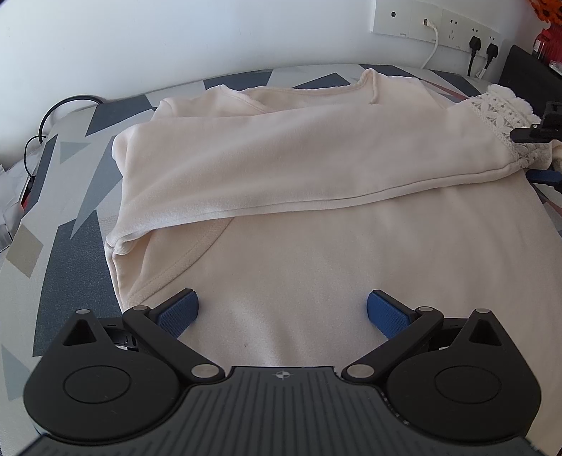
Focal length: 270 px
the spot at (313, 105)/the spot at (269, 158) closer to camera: The spot at (269, 158)
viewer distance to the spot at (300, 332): 13.8 centimeters
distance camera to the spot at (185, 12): 26.8 centimeters
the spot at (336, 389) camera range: 5.2 centimeters
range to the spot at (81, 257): 17.6 centimeters
